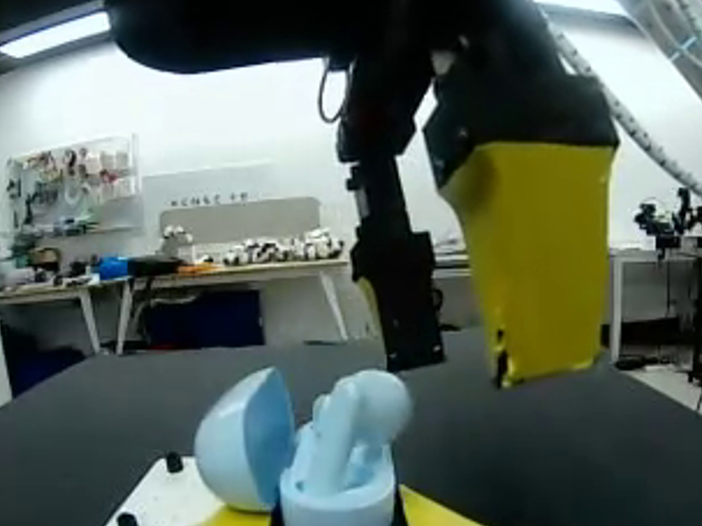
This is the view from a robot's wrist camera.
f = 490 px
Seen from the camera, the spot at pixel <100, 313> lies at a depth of 286 centimeters.
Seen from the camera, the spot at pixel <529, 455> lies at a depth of 30 centimeters.
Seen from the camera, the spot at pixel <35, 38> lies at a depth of 258 centimeters.
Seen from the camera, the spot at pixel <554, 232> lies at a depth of 7 centimeters.
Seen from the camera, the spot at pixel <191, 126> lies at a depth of 308 centimeters.
